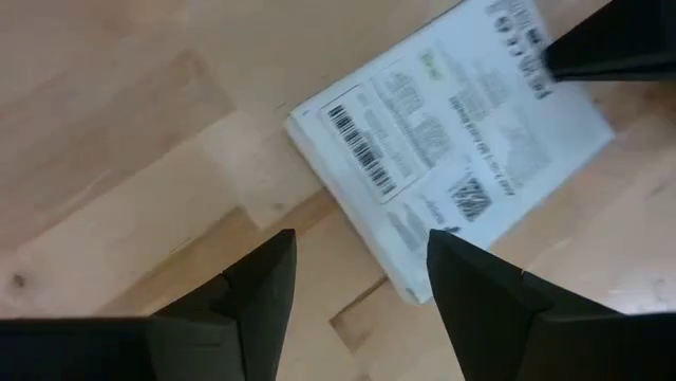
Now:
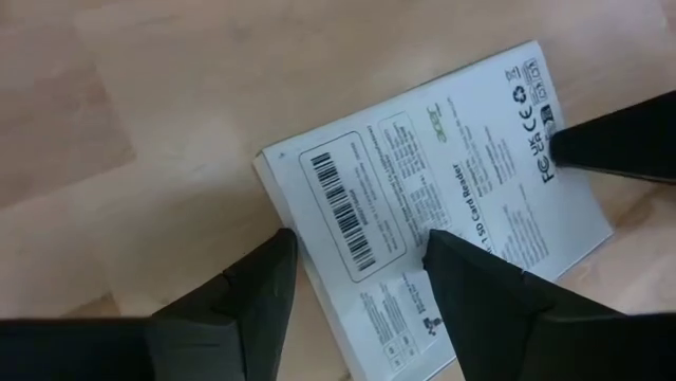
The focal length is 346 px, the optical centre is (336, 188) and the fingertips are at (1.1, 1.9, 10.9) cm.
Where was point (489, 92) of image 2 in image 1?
[473, 28]
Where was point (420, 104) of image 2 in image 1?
[413, 51]
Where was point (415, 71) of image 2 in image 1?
[410, 21]
